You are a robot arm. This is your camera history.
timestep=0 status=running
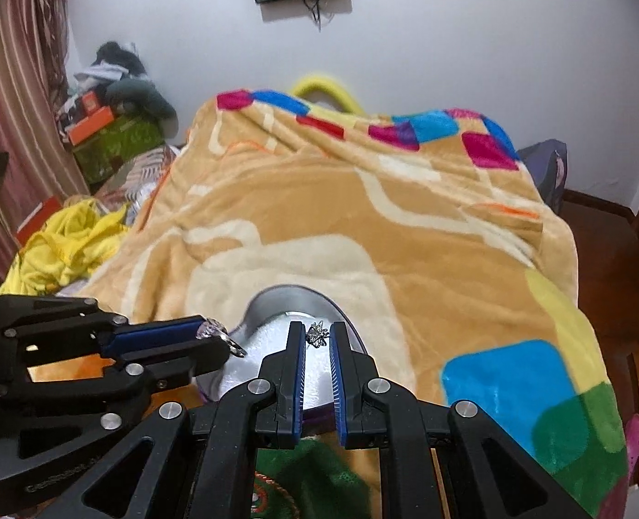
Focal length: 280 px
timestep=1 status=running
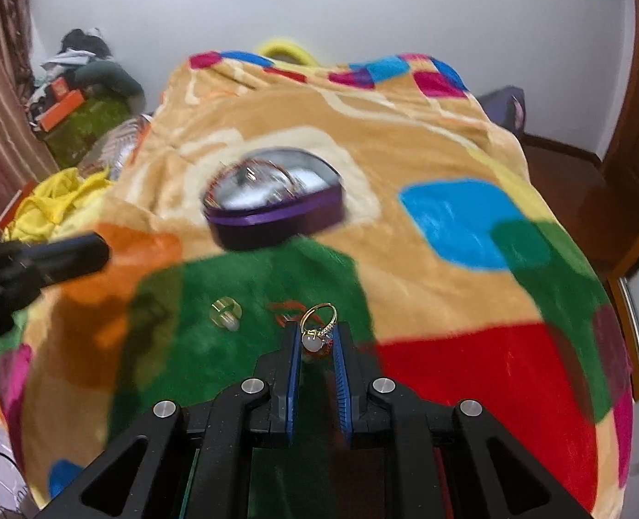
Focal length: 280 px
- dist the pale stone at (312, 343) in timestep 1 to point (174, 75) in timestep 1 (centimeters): 79
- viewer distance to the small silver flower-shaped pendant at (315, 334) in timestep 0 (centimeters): 18
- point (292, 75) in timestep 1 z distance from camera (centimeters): 58
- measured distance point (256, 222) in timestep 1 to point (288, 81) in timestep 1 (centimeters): 50
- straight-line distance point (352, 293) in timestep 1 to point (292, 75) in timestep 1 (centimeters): 64
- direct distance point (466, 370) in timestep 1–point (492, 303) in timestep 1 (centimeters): 4
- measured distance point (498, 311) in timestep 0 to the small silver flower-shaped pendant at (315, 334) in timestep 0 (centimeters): 14
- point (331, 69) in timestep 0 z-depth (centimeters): 110
